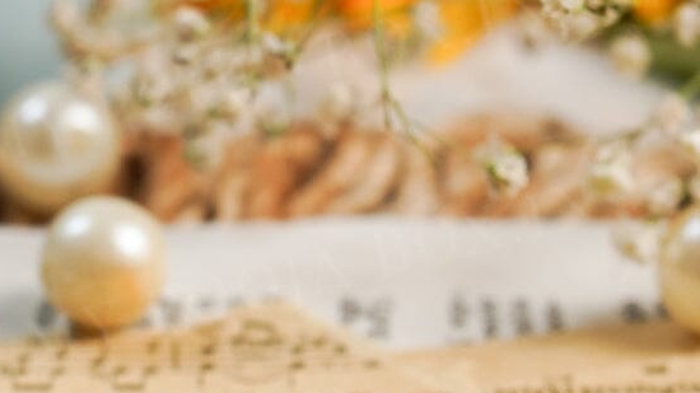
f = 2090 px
Depth-wise, of point [597, 78] and the white pearl bead @ [103, 262], the nearer is the white pearl bead @ [103, 262].
Relative to the small white flower @ [575, 9], point [386, 271] is further back by 3.6 centimetres.
Looking through the camera, point [358, 165] is about 27.4 centimetres away.
A straight line from the white pearl bead @ [103, 262] to the small white flower @ [575, 9] would be 5.9 centimetres long.
The camera sees point [52, 374] at a depth of 23.3 centimetres.
A straight line from point [358, 165] to point [597, 78] would be 5.3 centimetres long.
